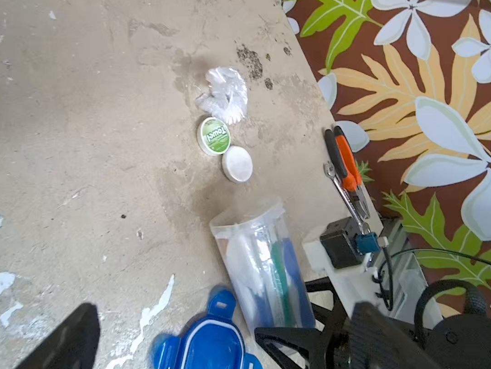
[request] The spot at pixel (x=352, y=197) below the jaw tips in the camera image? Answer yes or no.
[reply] no
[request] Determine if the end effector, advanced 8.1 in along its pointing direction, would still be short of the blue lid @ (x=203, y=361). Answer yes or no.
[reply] no
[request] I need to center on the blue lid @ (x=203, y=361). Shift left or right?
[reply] left
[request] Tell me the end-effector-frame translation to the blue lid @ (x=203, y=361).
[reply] 1.1 in left; 9.2 in down; 4.8 in forward
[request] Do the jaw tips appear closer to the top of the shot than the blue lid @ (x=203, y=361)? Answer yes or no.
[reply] yes
